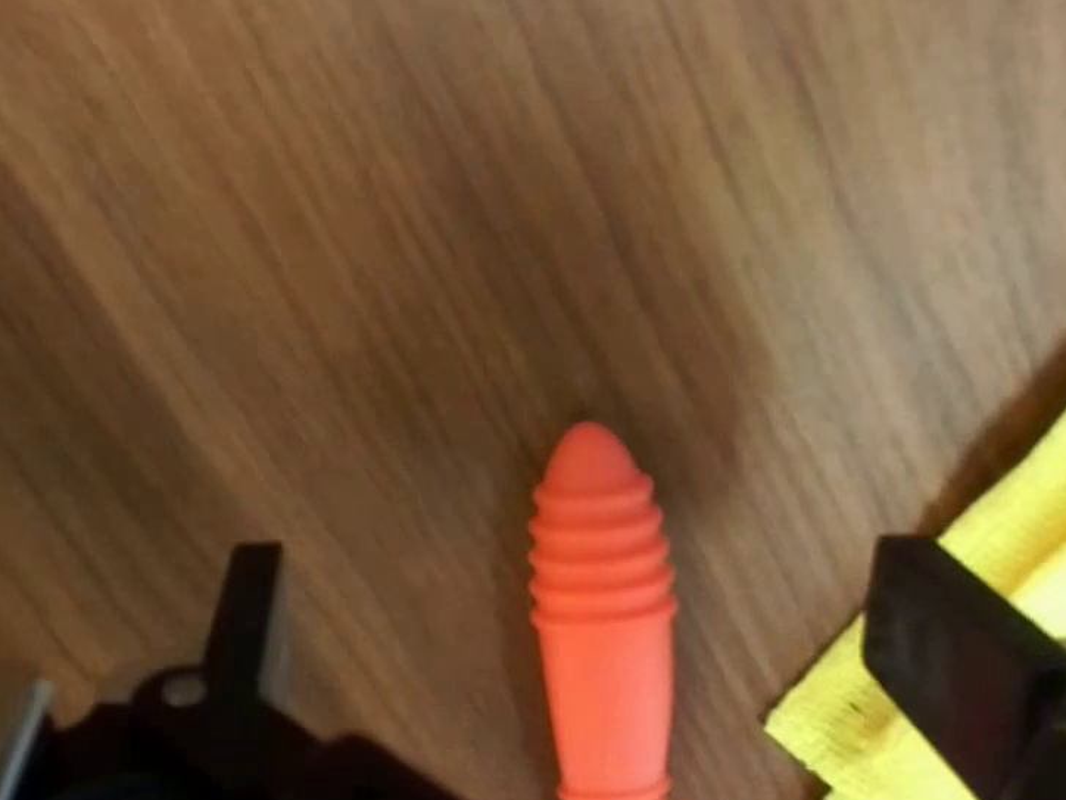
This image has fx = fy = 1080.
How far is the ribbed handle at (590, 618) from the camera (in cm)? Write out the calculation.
Physical span ~ 2.4 cm
Endpoints: (530, 618), (675, 618)
Apparent span = 675 - 530 = 145 px
Depth = focal length * physical span / apparent span = 1080 * 2.4 / 145 = 17.9 cm
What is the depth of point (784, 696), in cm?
20.1
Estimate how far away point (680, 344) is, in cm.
17.8
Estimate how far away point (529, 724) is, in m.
0.20
